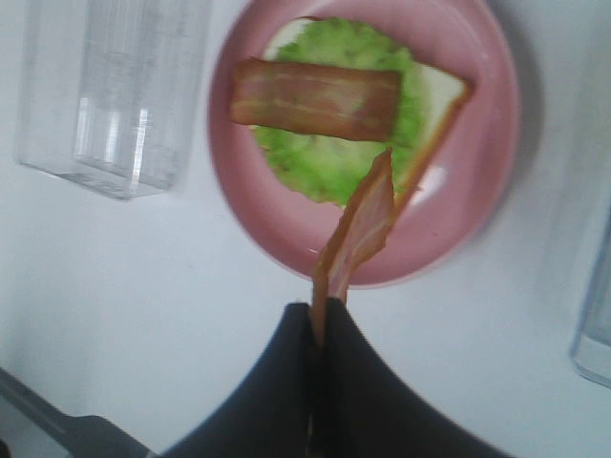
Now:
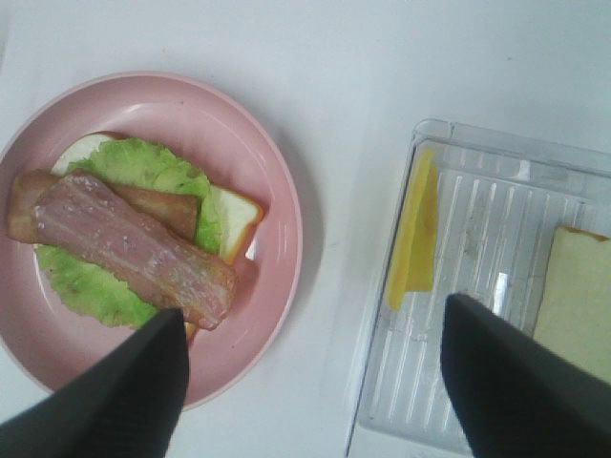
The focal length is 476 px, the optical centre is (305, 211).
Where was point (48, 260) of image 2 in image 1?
[263, 140]
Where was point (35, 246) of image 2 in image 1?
[252, 127]
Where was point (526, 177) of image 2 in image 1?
out of view
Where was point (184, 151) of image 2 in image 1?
[385, 26]
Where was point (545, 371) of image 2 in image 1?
on the gripper
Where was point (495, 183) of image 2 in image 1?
out of view
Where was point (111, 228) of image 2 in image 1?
[314, 109]
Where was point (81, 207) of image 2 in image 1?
[288, 90]
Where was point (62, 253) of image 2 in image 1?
[271, 136]
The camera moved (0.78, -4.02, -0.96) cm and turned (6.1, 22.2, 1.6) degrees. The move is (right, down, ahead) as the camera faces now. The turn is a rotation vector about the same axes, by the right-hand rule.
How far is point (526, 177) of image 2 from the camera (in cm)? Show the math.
Match in image 1: out of view, so can't triangulate
Estimated depth ≈ 29.7 cm
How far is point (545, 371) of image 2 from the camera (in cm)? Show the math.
Match in image 1: it moves with the camera, so can't triangulate
Estimated depth ≈ 8.3 cm
